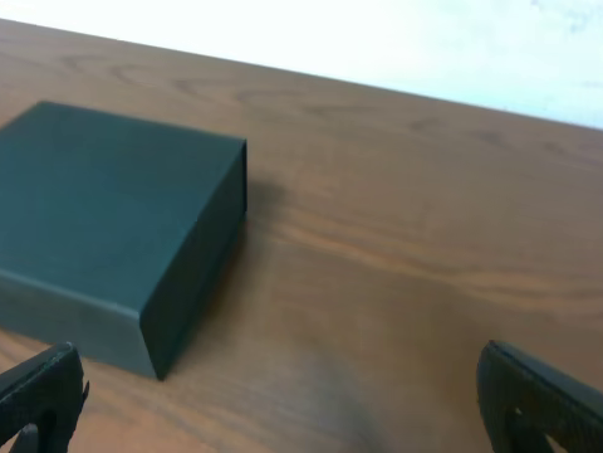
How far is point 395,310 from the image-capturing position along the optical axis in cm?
33.3

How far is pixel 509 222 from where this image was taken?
0.423 meters

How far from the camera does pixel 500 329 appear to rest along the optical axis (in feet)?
1.082

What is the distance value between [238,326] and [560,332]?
0.830 ft

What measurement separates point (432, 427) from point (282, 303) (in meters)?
0.134

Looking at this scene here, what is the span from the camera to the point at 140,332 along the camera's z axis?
22.4cm

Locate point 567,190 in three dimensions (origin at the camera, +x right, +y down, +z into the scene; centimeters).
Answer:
(29.4, -4.0, 47.0)

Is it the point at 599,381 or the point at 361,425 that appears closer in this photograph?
the point at 361,425

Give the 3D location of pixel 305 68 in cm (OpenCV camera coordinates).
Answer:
(0.6, -24.7, 63.6)

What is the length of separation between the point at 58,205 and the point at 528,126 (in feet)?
1.868

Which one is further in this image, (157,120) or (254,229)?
(157,120)

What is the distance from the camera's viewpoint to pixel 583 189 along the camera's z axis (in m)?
0.472

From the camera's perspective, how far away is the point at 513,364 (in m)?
0.083

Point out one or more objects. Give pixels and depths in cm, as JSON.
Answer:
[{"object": "container", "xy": [64, 239], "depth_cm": 24.5}]

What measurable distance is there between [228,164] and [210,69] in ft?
1.195

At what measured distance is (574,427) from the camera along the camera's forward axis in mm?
66

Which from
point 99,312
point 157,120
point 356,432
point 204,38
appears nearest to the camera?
point 99,312

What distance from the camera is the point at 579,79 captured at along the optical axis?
0.557 m
